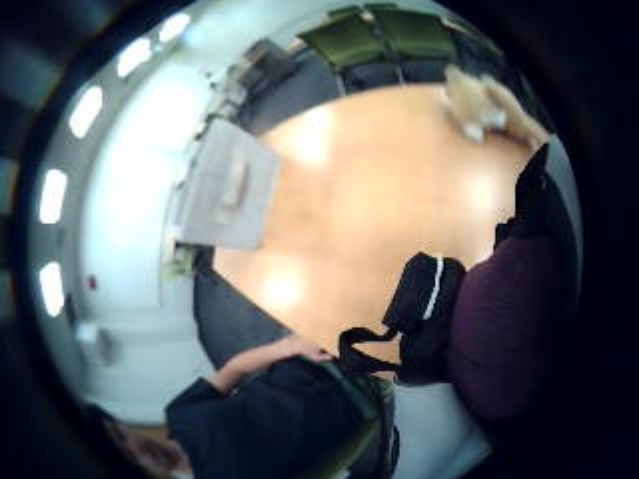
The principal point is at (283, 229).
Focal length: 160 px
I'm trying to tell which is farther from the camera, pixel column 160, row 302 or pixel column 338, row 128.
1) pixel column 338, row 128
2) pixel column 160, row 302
2) pixel column 160, row 302
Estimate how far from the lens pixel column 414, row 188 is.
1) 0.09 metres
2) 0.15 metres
2) 0.15 metres
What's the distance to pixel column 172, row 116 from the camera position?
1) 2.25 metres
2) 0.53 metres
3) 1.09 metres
1) 2.25 metres
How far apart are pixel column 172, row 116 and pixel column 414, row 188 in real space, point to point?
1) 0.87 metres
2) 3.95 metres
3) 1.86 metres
2) 3.95 metres
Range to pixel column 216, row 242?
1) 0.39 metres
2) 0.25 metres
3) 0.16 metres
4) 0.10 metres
2) 0.25 metres
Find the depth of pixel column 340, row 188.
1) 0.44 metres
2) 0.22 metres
2) 0.22 metres
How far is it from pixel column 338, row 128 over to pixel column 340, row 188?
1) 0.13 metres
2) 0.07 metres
1) 0.13 metres
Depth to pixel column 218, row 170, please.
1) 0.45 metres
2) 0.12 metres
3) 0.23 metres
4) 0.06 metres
3) 0.23 metres
